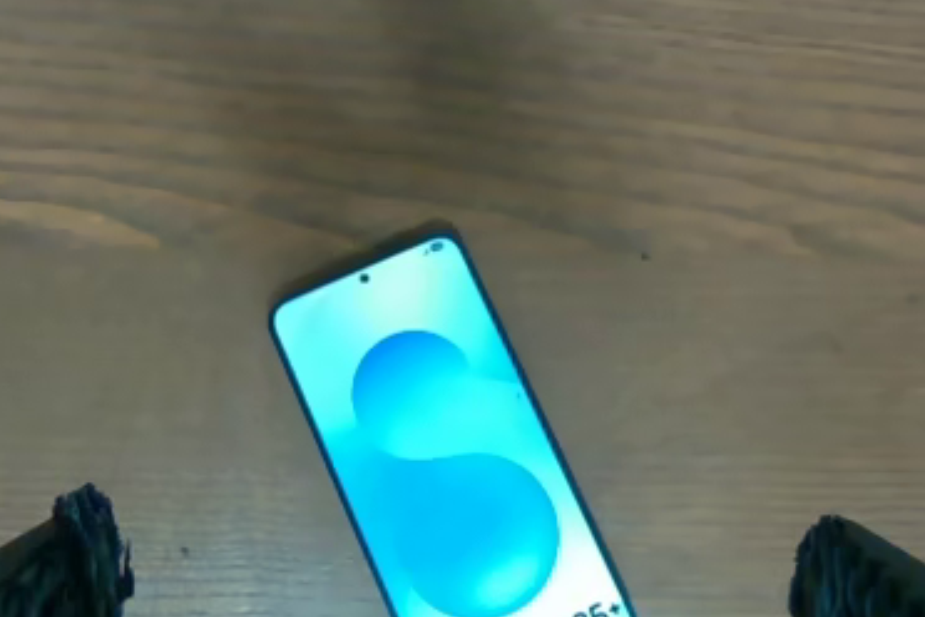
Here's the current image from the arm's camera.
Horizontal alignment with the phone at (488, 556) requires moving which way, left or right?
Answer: Right.
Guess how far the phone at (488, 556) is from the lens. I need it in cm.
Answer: Approximately 27.4 cm.
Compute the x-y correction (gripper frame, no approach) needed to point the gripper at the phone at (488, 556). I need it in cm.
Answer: Right by 1.1 cm; down by 13.3 cm.
